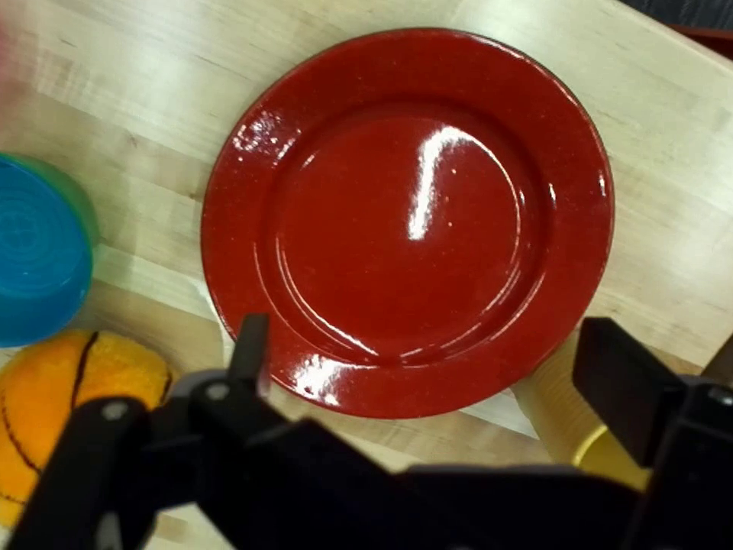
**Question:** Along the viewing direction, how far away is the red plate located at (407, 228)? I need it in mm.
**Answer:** 375 mm

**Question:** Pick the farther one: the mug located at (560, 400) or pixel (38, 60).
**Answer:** the mug located at (560, 400)

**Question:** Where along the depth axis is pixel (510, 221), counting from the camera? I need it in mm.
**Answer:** 382 mm

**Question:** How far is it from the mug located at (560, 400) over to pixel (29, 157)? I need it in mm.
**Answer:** 366 mm

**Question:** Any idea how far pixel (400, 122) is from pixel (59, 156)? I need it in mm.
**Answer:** 216 mm

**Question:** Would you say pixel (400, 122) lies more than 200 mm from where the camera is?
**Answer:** yes

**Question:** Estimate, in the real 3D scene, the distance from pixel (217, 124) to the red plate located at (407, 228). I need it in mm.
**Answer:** 139 mm

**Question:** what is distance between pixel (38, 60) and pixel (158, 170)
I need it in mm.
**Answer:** 91 mm

